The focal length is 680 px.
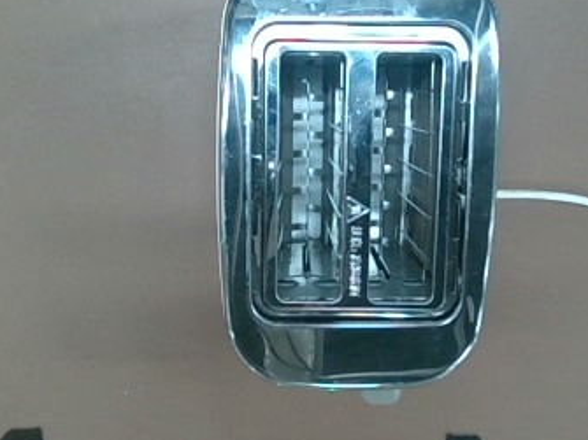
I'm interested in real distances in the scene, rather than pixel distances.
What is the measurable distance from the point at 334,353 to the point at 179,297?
0.219 meters

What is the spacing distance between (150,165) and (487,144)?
0.945 feet

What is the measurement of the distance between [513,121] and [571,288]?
151 mm

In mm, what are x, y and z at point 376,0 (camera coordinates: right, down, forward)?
(44, -116, 356)

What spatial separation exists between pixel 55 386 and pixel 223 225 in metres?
0.301

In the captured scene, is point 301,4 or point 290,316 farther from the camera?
point 290,316

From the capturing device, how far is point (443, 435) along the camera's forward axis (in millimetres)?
599

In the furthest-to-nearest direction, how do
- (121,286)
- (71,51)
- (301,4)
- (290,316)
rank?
(121,286) → (71,51) → (290,316) → (301,4)

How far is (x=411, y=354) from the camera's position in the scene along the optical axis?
39.3 cm

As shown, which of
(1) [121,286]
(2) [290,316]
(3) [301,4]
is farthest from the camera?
(1) [121,286]

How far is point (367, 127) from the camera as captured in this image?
37.0cm

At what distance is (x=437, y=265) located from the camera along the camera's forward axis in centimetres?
39.4

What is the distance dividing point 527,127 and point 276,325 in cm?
29.1

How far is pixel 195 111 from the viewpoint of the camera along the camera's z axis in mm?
547

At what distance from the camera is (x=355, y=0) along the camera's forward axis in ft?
1.168

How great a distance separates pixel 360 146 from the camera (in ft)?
1.221

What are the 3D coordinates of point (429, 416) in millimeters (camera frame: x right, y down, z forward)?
(118, 171, 596)

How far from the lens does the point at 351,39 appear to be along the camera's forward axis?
359 millimetres

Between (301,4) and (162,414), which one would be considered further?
(162,414)

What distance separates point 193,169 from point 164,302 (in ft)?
0.381

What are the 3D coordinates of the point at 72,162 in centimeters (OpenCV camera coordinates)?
(-18.1, -4.8, 55.4)

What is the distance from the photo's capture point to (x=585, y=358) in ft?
1.925

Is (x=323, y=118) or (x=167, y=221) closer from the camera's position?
(x=323, y=118)
